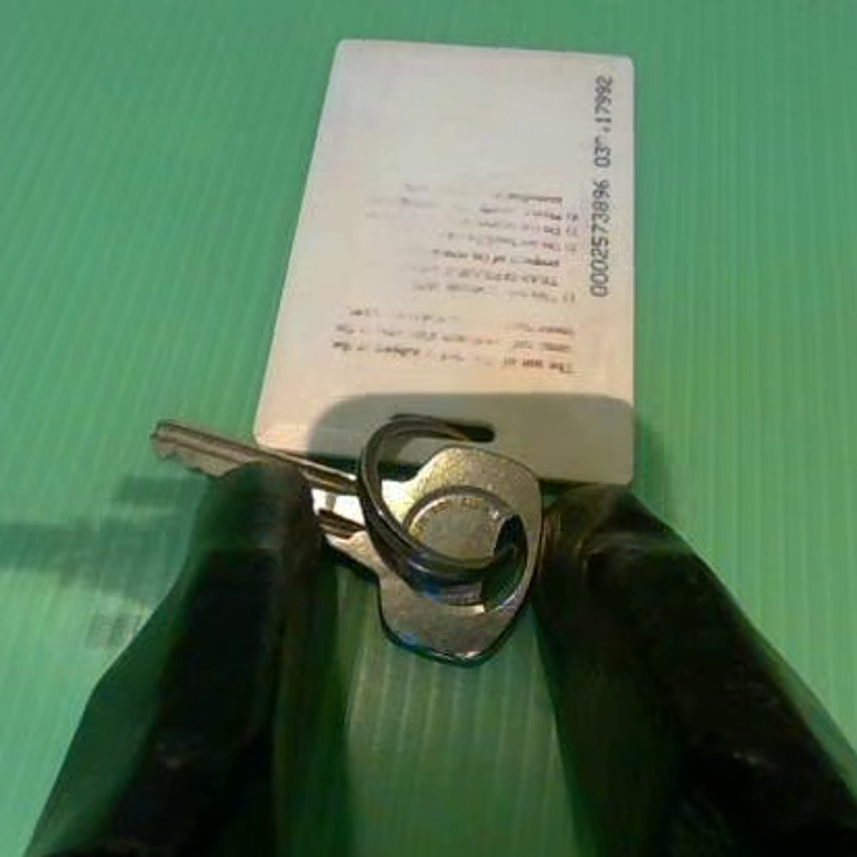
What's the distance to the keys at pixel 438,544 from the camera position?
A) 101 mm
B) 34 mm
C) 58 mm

A)

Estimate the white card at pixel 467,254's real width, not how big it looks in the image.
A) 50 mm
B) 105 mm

A)

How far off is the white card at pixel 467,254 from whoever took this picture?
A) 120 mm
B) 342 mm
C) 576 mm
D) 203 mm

A)

